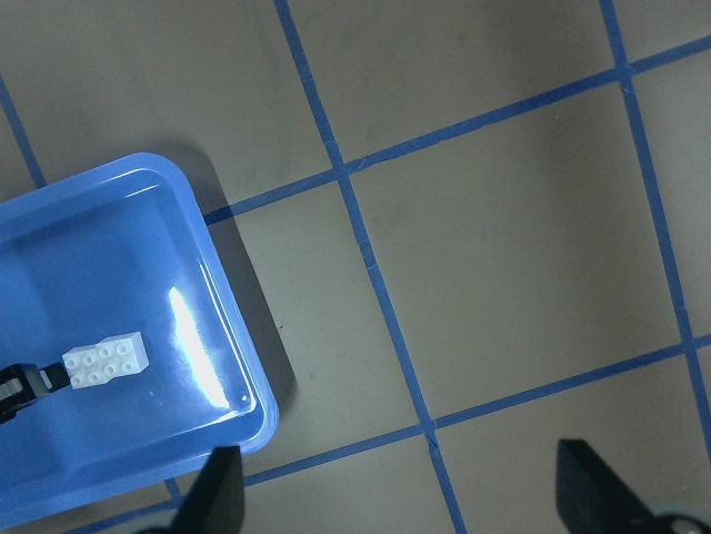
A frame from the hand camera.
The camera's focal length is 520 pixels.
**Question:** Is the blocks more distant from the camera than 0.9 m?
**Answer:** no

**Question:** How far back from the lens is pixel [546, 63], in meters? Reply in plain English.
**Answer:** About 0.41 m.

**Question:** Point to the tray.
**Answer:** [111, 279]

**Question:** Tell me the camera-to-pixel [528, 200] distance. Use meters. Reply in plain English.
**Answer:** 0.43 m or so.

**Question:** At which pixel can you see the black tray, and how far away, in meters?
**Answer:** I can't see the black tray here.

